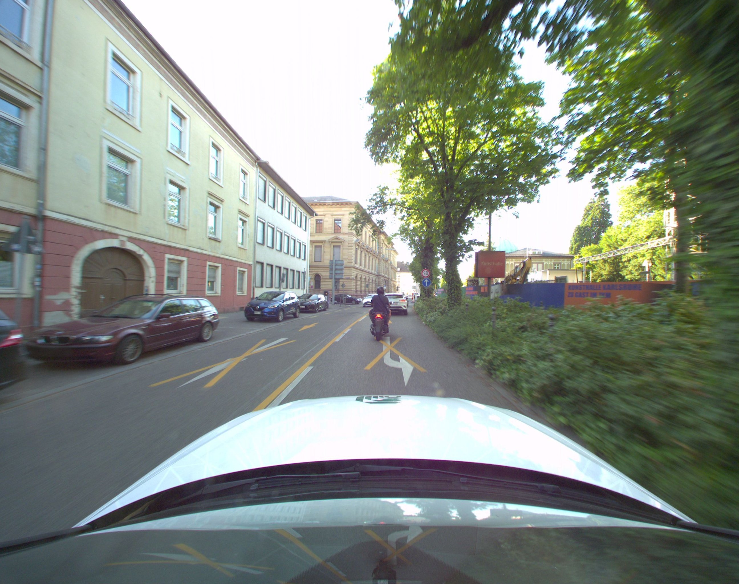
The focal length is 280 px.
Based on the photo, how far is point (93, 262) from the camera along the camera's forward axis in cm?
948

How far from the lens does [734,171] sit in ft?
6.53

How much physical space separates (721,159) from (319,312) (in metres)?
21.7

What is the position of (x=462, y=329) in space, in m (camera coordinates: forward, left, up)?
(6.99, -2.23, -0.97)

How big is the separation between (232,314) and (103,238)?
28.3ft

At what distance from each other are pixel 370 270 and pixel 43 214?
52.8 m

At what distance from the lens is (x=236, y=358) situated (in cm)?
659

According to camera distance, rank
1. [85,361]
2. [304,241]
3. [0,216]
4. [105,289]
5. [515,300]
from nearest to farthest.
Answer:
1. [85,361]
2. [0,216]
3. [105,289]
4. [515,300]
5. [304,241]

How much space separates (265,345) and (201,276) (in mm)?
9539

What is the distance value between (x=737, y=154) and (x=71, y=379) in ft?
29.2

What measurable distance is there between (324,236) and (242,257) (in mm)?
28421

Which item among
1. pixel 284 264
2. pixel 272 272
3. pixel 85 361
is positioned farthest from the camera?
pixel 284 264

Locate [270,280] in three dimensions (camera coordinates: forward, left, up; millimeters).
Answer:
(24456, 9225, 903)

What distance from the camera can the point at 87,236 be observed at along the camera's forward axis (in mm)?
9070

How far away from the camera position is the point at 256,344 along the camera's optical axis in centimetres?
840

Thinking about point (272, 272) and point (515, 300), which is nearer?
point (515, 300)

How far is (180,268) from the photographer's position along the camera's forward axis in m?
13.6

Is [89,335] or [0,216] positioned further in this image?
[0,216]

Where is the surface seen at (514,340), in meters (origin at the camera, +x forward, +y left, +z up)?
(5.90, -2.98, -1.05)

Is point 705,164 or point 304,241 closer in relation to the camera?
point 705,164

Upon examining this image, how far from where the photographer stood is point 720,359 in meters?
1.98

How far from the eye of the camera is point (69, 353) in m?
5.32

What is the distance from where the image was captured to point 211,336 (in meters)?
9.08
